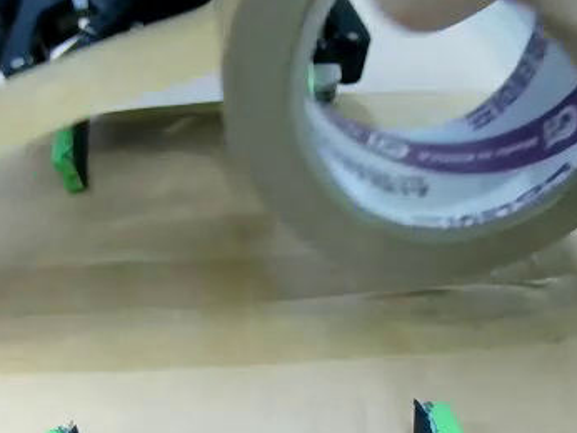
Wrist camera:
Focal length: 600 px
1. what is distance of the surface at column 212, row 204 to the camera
14.7 in
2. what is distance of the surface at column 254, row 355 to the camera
11.3 in
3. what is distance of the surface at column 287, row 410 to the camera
10.4 in
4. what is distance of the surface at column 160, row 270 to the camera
13.1 in
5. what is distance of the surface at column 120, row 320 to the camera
12.1 in
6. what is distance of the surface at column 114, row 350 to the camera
11.5 in
